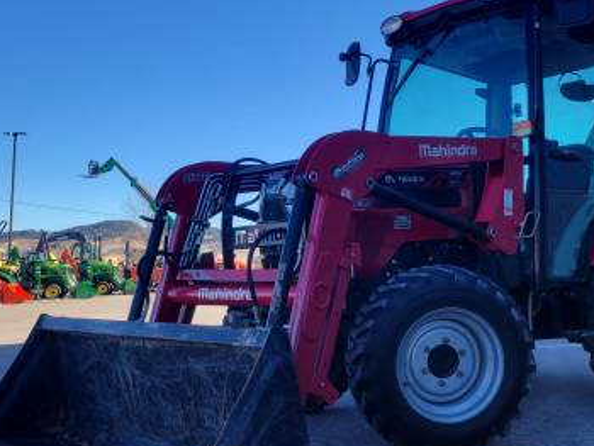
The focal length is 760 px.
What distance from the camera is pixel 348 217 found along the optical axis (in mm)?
3928

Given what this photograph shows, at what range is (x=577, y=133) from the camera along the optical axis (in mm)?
5089

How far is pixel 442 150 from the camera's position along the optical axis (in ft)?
14.3

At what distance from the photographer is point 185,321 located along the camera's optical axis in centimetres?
529

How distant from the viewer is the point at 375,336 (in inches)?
142

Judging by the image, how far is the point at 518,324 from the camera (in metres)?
3.91

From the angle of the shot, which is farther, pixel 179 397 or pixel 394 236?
pixel 394 236

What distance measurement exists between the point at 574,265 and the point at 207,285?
2.43 metres

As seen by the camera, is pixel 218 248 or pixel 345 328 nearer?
pixel 345 328

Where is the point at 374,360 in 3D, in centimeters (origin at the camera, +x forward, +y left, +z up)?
(357, -37, -65)

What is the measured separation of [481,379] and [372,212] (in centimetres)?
110

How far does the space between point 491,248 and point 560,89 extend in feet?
4.33

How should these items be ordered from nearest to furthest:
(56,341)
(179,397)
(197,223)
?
(179,397), (56,341), (197,223)

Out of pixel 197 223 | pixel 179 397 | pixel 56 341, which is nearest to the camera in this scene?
pixel 179 397

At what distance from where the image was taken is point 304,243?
3.92 m

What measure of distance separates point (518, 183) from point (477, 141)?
15.3 inches

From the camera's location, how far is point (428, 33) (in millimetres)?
5250

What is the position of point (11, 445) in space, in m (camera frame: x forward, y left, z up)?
(4.01, 1.47, -1.14)

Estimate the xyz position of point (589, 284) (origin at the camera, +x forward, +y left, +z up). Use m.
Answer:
(5.01, -1.99, -0.41)

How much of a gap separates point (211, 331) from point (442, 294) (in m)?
1.20

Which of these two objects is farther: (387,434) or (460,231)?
(460,231)

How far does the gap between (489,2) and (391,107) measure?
1052mm

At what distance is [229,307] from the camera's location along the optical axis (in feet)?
15.5
